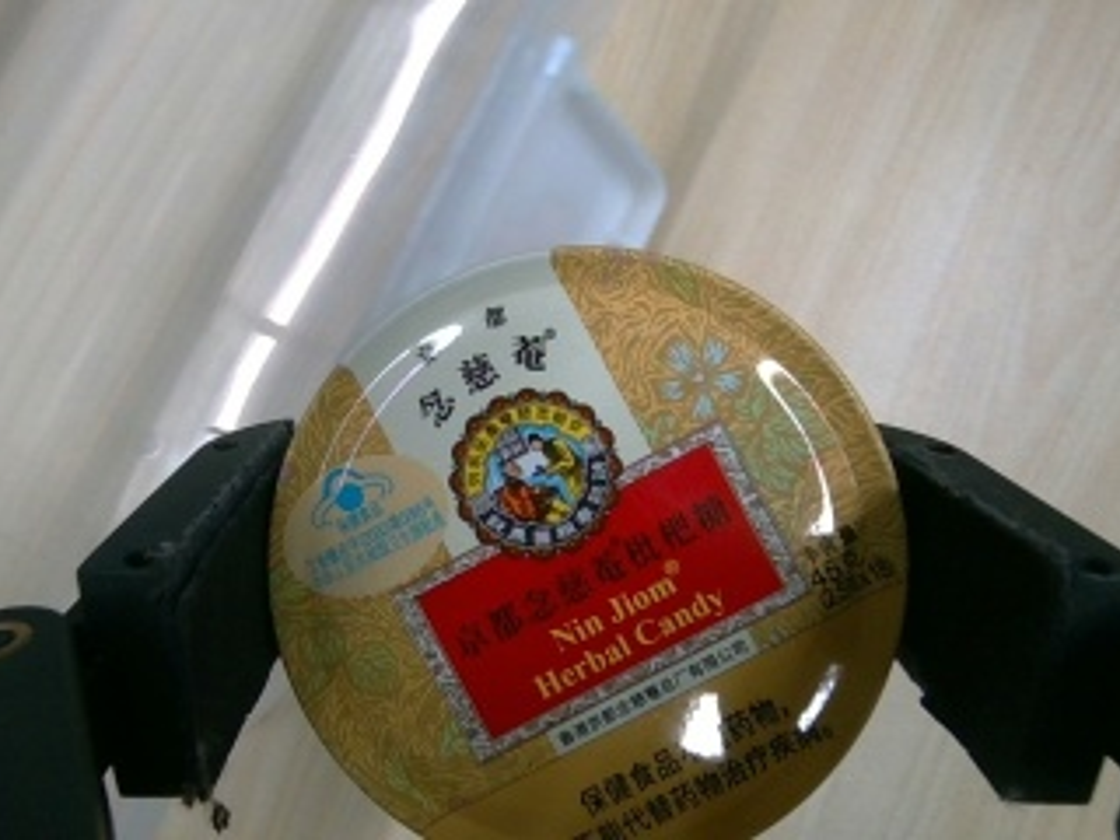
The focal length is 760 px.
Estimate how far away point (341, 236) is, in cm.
23.7
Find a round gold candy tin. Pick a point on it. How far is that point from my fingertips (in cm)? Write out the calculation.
Where the fingertips would meet: at (569, 470), depth ≈ 11.4 cm
Round gold candy tin: at (589, 537), depth ≈ 7.8 cm
Ahead = object depth − fingertip depth = 7.8 − 11.4 = -3.6 cm
Right of the fingertips ≈ -0.1 cm
Down from the fingertips ≈ 0.4 cm
Total distance = √(ahead² + right² + down²) = √((-3.6)² + (-0.1)² + 0.4²) = 3.6 cm
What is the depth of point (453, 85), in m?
0.242
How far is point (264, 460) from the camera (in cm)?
8.7
